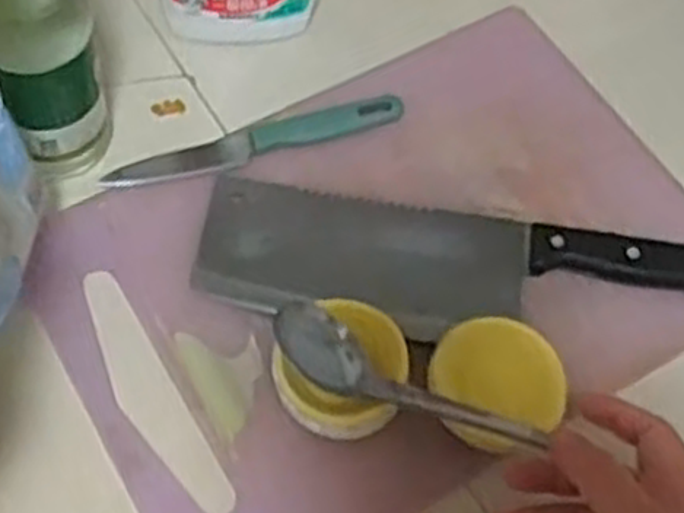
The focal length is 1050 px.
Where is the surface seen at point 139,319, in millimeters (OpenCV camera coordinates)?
(-113, 35, 579)

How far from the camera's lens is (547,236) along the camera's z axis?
2.025 feet

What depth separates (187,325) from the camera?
578 mm

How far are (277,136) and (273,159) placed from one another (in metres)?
0.01

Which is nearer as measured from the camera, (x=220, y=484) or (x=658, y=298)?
(x=220, y=484)

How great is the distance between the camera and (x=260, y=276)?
59.8 centimetres

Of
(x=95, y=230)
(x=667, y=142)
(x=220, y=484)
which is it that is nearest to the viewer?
(x=220, y=484)

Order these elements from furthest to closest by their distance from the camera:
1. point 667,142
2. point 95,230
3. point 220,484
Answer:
point 667,142, point 95,230, point 220,484

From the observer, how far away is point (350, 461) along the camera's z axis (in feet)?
1.83

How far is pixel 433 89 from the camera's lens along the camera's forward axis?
66.8cm

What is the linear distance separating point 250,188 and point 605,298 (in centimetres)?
21.2

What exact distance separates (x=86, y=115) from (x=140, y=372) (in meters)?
0.15

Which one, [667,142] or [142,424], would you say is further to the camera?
[667,142]

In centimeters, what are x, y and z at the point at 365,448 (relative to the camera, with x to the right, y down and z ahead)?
(1.2, 10.1, 56.4)

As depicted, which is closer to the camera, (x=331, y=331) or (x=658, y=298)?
(x=331, y=331)

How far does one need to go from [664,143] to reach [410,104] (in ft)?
0.52

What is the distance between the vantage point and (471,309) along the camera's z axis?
1.971 feet

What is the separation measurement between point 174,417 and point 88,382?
2.03 inches

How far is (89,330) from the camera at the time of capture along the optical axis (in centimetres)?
57.6

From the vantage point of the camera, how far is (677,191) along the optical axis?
656 millimetres

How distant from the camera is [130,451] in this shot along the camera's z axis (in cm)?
54.8

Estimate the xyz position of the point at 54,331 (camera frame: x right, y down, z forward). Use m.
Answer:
(-0.159, 0.042, 0.574)

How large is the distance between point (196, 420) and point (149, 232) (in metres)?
0.11
